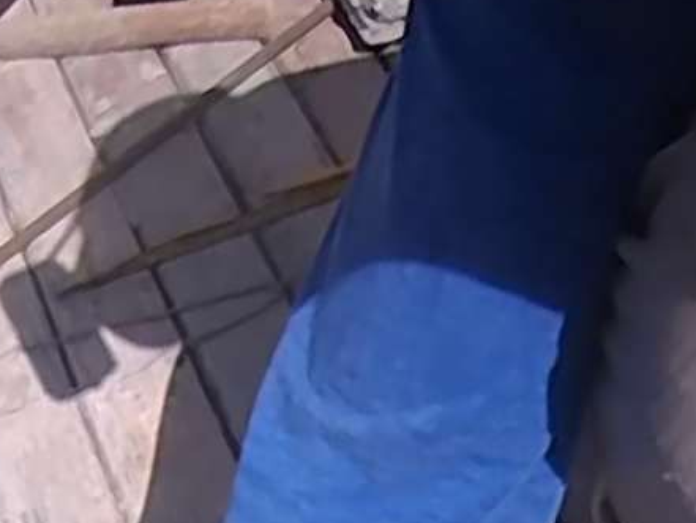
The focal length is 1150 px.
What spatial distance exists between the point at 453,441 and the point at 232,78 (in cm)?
63.1

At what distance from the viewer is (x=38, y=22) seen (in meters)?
0.927

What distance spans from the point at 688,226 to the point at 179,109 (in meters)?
0.675

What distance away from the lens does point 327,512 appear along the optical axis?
1.217 ft

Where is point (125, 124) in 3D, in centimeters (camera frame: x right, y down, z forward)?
(-17.4, -10.8, 89.0)

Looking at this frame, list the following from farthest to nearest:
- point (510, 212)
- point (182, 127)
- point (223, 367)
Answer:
point (182, 127) → point (223, 367) → point (510, 212)

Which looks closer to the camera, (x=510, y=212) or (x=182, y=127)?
(x=510, y=212)

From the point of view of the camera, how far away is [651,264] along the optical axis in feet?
0.938

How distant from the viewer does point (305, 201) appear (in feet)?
2.819

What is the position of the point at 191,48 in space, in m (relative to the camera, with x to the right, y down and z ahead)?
(-0.128, -0.174, 0.937)

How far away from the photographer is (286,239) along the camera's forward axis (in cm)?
83.7

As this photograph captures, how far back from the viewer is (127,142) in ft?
2.878

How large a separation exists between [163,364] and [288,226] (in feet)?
0.472

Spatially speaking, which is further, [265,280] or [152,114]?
[152,114]

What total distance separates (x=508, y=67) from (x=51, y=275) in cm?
56.8

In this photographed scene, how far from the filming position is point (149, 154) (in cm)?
87.0

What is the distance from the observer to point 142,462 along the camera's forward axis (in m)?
0.728

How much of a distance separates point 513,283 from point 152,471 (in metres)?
0.453

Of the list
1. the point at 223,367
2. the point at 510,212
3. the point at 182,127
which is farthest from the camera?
the point at 182,127

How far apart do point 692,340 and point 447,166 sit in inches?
3.13

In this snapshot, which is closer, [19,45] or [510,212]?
[510,212]

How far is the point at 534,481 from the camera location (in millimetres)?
363

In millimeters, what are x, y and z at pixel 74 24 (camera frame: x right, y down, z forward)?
(-222, -194, 923)
